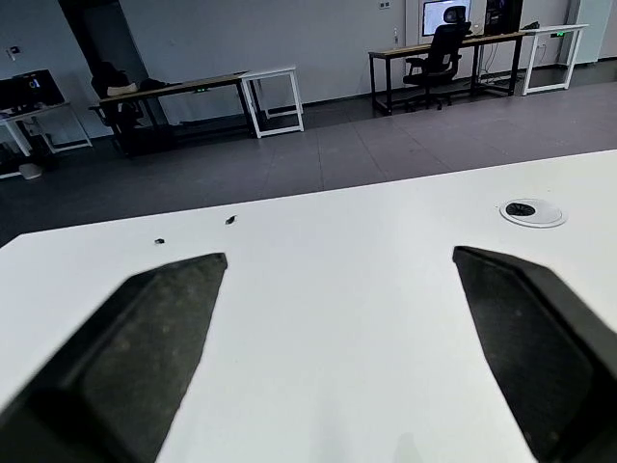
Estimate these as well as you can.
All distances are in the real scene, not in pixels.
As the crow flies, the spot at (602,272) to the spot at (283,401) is 10.8 in.
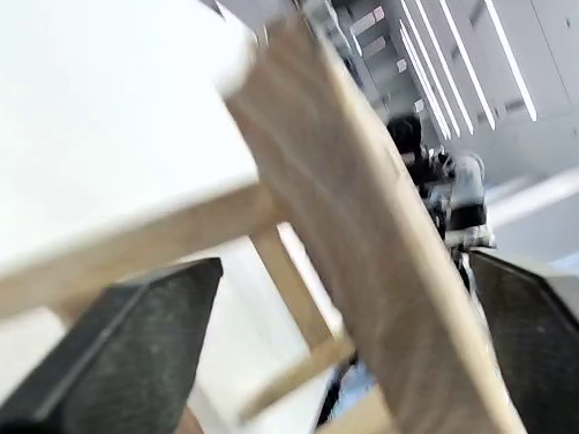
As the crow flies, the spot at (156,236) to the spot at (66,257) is 1.4 in.
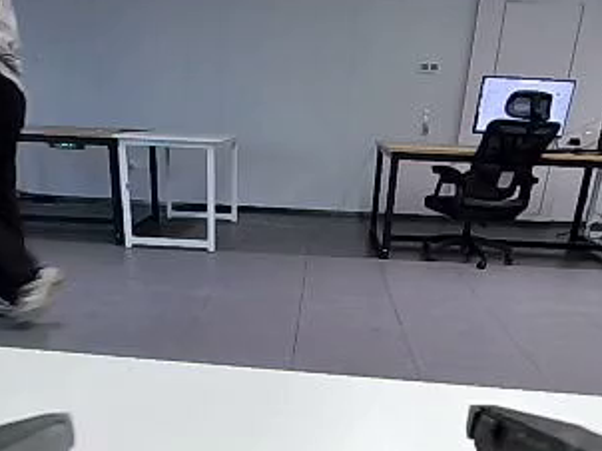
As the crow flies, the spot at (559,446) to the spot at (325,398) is 10.8 in.
